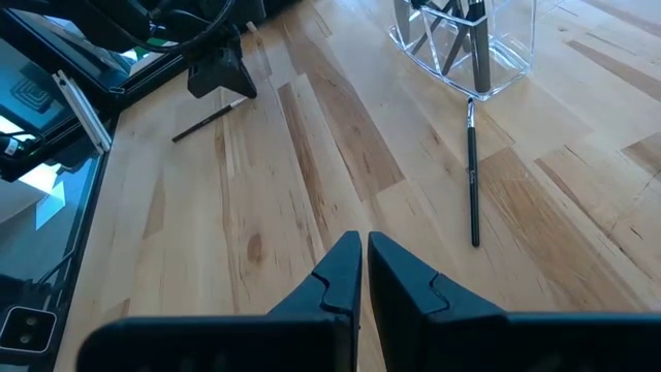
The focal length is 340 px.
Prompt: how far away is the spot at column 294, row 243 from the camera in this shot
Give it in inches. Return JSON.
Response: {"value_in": 11.6}

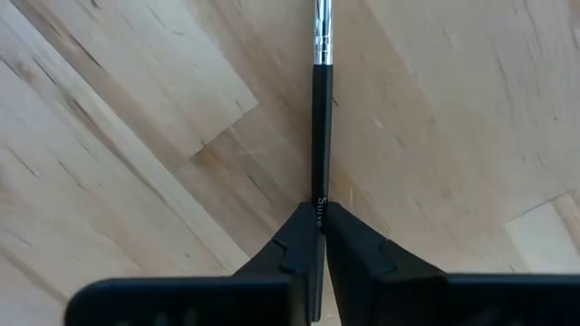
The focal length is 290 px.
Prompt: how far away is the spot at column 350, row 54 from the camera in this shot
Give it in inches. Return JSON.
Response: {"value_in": 3.3}

